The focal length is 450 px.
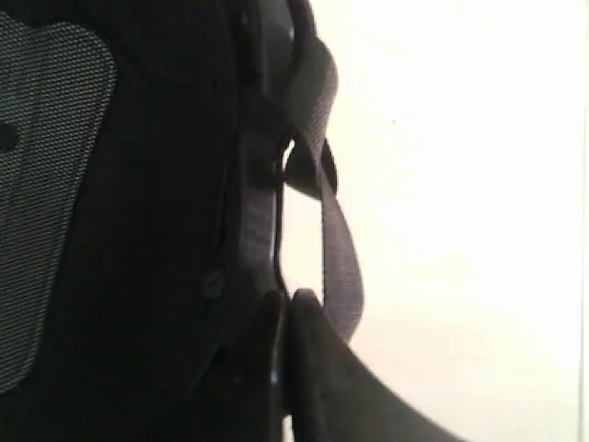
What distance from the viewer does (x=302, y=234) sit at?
0.292 m

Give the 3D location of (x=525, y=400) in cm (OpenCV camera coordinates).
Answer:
(17.6, 14.9, 34.7)

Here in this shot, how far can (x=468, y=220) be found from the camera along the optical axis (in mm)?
344

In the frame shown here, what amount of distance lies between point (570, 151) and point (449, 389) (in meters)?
0.228

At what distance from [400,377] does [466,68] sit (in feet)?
0.774

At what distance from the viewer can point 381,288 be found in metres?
0.310

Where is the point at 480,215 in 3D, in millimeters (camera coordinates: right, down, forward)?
(144, 9, 349)

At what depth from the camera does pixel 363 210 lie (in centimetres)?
31.1

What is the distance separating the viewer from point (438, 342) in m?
0.323

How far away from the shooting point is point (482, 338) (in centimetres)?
33.8

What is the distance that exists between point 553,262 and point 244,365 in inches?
14.44

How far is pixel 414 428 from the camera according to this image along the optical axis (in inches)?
2.44

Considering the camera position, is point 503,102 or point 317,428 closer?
point 317,428

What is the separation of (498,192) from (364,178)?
0.120m

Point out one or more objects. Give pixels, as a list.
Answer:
- black helmet [139, 231]

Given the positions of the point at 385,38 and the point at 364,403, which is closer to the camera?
the point at 364,403

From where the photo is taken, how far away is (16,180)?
223 millimetres
